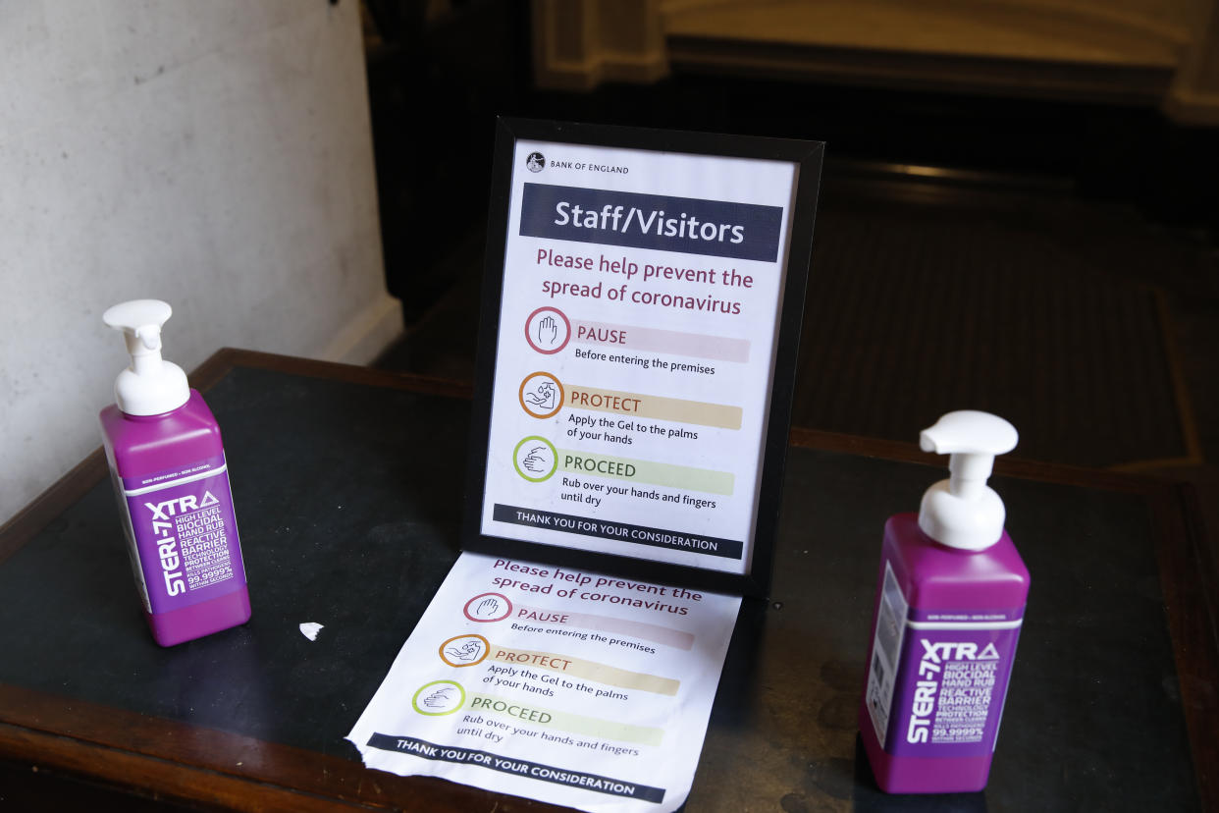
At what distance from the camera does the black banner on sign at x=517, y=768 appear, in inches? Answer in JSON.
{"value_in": 35.8}
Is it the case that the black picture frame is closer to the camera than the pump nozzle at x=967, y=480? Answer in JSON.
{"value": false}
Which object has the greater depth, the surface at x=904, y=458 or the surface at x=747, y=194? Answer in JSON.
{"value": "surface at x=904, y=458"}
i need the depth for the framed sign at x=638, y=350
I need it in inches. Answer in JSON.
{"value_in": 40.9}
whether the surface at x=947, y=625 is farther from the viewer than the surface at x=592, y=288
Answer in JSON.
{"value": false}
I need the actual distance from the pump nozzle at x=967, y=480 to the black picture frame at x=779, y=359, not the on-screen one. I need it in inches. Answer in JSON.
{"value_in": 7.9}
